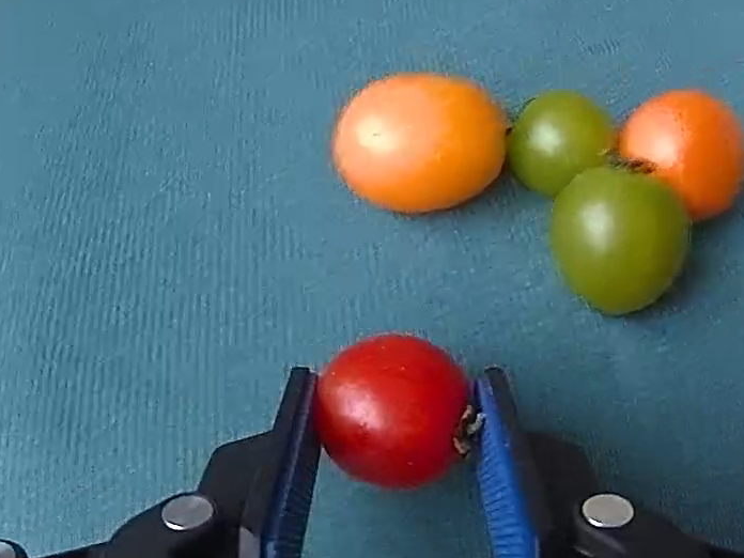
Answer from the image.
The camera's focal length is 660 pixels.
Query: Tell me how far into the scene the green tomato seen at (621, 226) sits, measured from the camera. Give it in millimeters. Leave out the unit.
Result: 141
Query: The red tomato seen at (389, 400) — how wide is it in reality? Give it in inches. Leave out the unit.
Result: 1.0
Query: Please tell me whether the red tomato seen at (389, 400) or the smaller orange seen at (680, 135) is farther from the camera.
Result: smaller orange
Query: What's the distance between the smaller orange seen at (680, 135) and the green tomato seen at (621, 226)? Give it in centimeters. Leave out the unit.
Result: 3.9
